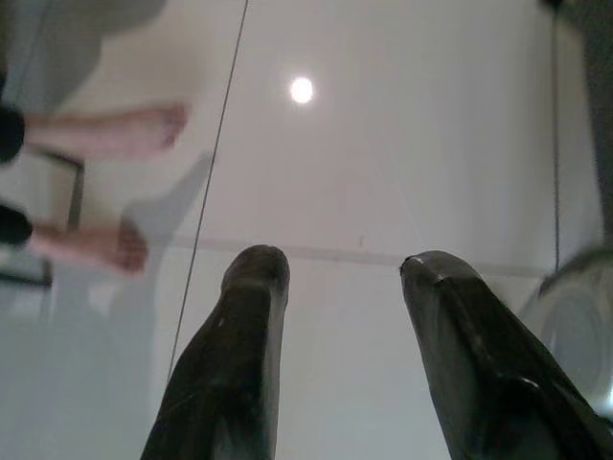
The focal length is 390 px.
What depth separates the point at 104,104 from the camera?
33.84 inches

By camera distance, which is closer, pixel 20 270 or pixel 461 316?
pixel 461 316

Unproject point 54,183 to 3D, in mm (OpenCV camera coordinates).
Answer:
(-571, -115, 866)

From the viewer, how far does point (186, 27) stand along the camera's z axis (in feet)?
2.785

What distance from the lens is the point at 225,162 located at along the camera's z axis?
0.755 meters

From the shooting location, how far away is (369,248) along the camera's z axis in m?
0.644

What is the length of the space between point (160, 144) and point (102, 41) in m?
0.450

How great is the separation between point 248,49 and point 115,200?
1.391 ft

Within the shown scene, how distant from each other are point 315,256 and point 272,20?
510mm

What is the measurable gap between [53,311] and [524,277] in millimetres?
904

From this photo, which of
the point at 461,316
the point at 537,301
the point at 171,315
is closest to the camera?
the point at 461,316

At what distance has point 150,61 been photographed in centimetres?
85.1

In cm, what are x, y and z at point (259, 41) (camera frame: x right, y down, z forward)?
(-10.1, -39.9, 79.5)

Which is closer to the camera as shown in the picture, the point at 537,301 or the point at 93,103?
the point at 537,301

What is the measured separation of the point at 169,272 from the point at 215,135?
28.6cm

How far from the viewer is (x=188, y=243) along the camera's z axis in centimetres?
75.2

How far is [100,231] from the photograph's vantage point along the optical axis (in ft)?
2.573

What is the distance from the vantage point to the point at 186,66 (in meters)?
0.825

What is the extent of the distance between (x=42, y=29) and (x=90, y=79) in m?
0.250

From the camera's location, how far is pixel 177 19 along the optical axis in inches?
33.85

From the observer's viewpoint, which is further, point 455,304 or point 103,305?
point 103,305

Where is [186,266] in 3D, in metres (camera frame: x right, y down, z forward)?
(-0.234, 0.063, 0.745)

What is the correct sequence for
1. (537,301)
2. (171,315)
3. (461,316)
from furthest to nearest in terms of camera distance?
(171,315) → (537,301) → (461,316)
